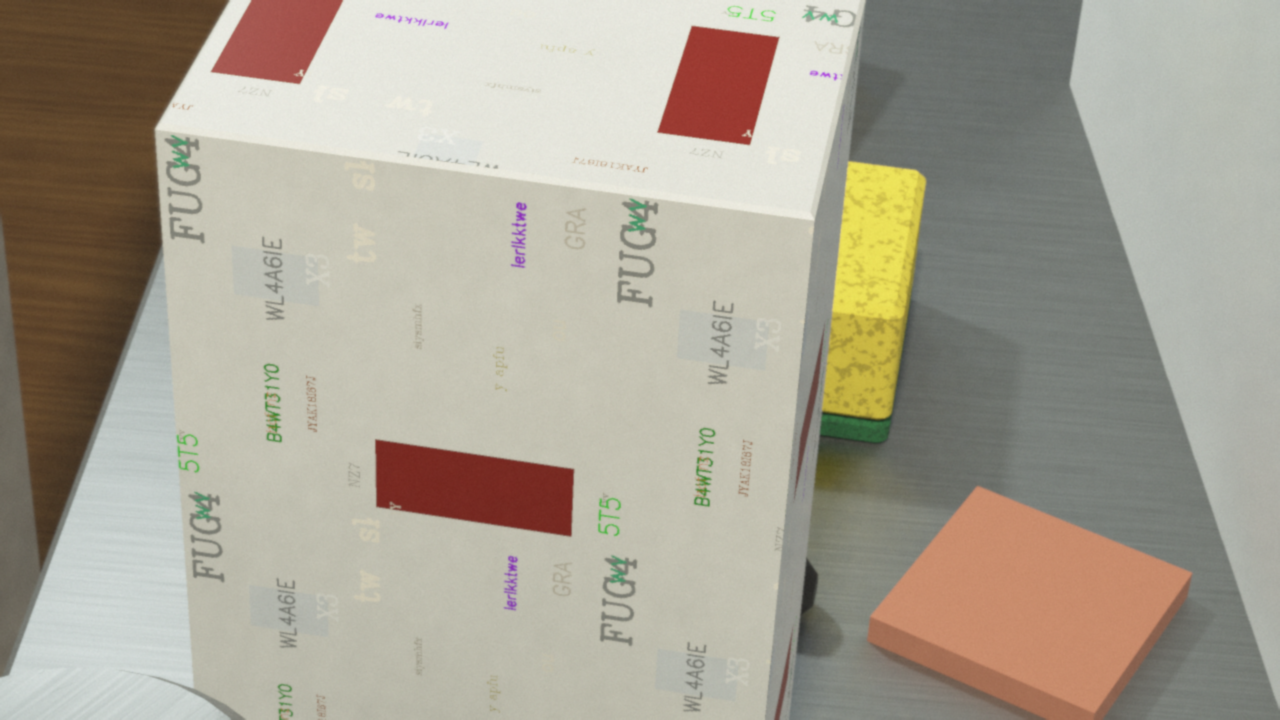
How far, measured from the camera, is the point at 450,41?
45.7 cm

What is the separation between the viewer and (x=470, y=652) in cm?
48.9

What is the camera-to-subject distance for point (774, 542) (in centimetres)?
46.2

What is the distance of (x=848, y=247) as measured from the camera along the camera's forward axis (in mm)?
651

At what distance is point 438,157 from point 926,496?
0.24m

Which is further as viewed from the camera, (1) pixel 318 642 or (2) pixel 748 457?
(1) pixel 318 642

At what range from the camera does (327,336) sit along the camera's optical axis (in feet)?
1.49

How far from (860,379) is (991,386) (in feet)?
0.15

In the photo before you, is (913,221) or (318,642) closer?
(318,642)

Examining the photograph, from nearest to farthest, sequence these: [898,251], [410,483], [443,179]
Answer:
[443,179]
[410,483]
[898,251]

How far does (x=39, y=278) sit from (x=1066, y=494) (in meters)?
1.53

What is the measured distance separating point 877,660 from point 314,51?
0.687 feet

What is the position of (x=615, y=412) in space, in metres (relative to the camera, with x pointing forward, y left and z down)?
(0.452, 0.004, 0.008)

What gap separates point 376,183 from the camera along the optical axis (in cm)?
43.3

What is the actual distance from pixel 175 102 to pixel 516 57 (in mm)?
54

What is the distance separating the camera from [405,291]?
445mm

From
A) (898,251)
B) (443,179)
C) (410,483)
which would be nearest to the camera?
(443,179)

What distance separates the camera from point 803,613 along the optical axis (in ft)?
2.00

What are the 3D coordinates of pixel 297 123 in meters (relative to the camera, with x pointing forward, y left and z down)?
(0.436, 0.052, -0.036)

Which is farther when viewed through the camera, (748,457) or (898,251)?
(898,251)

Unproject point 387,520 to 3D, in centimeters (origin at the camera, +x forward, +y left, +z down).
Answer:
(47.4, 4.2, 2.7)

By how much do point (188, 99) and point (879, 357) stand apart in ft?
0.78

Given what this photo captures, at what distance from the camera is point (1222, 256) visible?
63.4 cm
